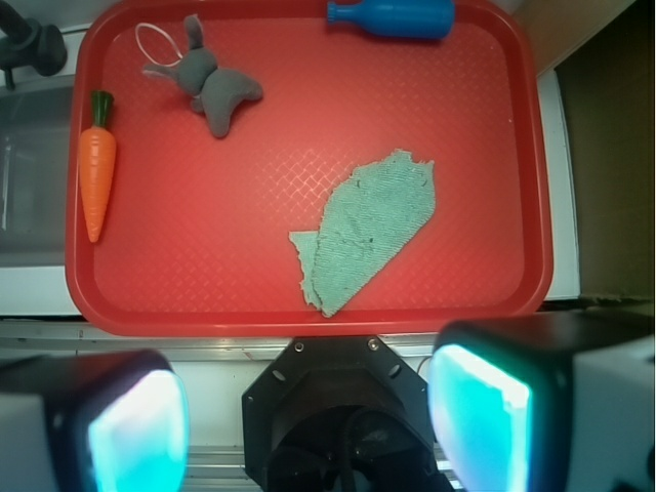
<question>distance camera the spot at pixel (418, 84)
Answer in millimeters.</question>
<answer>300mm</answer>
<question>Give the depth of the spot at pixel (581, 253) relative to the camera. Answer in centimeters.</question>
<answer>29.7cm</answer>
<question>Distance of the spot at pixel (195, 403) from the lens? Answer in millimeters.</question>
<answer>279mm</answer>
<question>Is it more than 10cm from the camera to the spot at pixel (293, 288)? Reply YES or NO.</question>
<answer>YES</answer>
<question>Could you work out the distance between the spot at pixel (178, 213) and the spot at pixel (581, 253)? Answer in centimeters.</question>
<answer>36.6cm</answer>
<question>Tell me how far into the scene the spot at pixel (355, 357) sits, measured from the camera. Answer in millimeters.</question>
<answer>271mm</answer>
